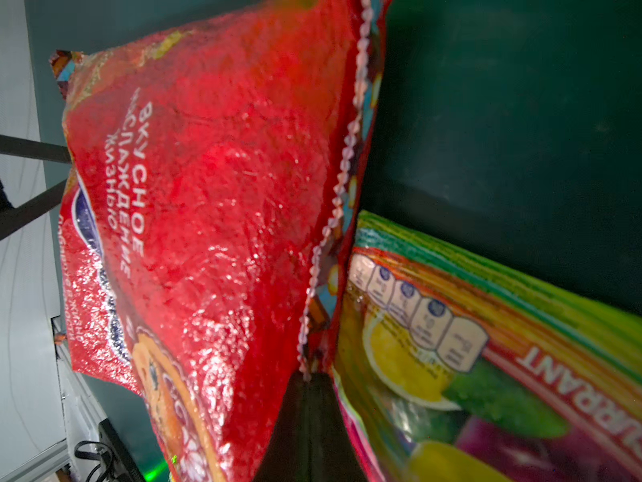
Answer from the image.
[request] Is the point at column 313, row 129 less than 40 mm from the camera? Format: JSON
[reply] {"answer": false}
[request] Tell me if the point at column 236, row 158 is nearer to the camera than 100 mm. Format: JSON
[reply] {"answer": true}
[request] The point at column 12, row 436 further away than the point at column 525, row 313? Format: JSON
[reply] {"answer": true}
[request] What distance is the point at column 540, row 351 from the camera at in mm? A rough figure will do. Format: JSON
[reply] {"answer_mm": 66}
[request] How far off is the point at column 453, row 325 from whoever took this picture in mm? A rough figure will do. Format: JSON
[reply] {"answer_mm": 74}
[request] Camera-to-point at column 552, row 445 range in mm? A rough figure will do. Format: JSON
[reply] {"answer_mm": 63}
